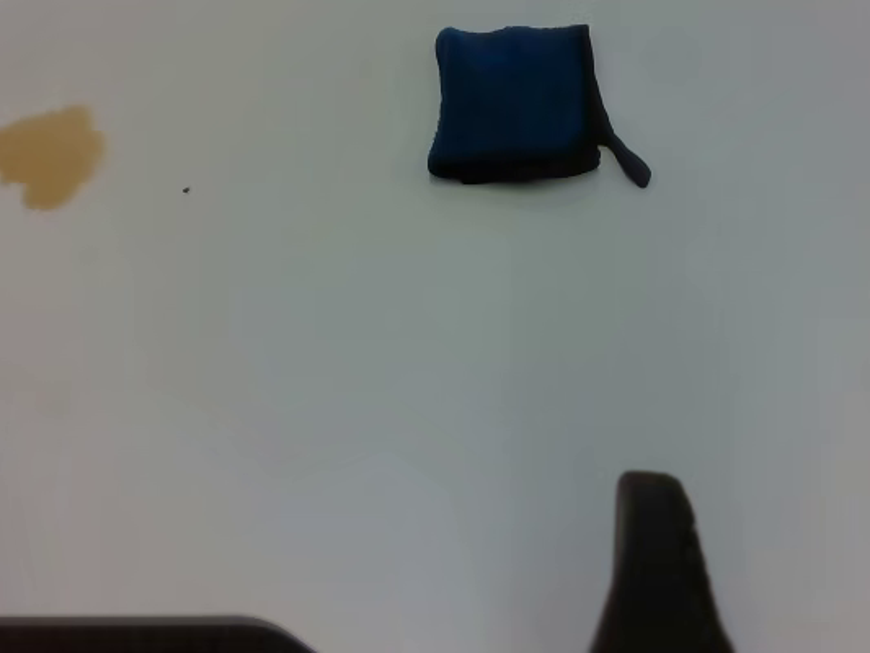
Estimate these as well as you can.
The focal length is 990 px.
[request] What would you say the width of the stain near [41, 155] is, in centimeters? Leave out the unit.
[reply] 6
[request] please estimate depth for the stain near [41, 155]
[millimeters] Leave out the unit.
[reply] 601
